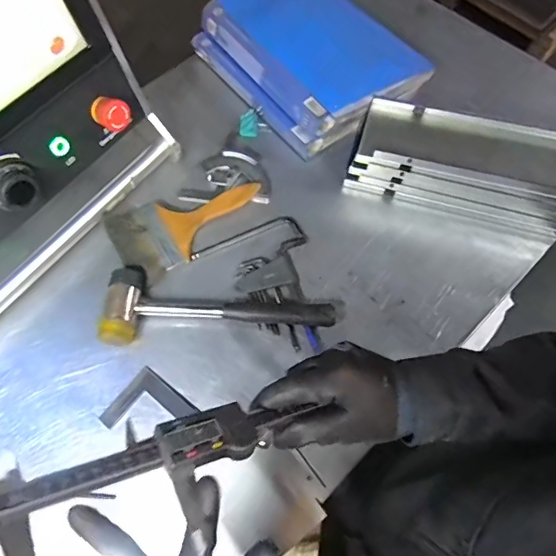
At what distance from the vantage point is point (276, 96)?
69.4cm

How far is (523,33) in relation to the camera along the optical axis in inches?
86.09

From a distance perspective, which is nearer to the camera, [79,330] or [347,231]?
[79,330]

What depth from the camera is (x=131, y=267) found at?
1.958 ft

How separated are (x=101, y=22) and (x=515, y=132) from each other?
0.577m

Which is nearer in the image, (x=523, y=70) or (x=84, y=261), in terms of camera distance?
(x=84, y=261)

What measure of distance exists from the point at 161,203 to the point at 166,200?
0.017 meters

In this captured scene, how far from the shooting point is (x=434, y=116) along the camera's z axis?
2.147 ft

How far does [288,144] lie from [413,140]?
0.632 feet

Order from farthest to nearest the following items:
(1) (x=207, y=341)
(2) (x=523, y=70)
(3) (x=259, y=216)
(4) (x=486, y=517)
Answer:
(2) (x=523, y=70), (3) (x=259, y=216), (1) (x=207, y=341), (4) (x=486, y=517)

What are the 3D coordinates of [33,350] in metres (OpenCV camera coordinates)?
(-0.327, 0.097, 0.584)

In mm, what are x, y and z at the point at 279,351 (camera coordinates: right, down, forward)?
(1, 94, 583)

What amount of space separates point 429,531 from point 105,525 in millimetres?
239

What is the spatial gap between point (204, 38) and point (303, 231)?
40.1cm

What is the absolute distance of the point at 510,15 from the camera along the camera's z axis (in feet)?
6.996

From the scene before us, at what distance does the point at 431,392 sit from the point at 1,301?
1.824ft

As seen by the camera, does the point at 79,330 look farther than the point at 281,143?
No

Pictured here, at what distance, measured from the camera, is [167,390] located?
559 millimetres

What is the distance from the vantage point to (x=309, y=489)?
52.0cm

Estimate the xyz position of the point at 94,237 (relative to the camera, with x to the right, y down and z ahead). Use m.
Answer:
(-0.269, -0.060, 0.635)

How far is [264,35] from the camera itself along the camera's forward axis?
75.4cm

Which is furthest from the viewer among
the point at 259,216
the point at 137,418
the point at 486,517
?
the point at 259,216

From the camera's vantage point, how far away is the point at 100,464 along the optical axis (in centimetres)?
29.3
